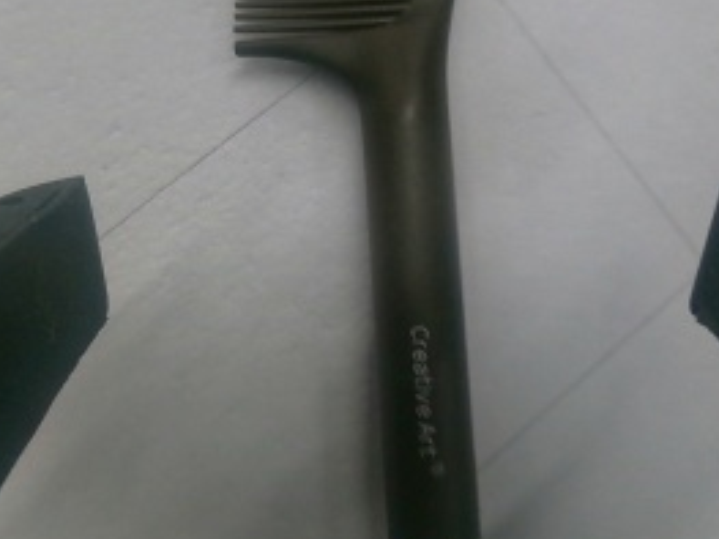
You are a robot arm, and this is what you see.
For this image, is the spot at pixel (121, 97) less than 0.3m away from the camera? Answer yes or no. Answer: yes
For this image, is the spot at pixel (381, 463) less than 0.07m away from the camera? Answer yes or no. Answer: no
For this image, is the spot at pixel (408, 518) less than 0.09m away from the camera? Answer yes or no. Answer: no
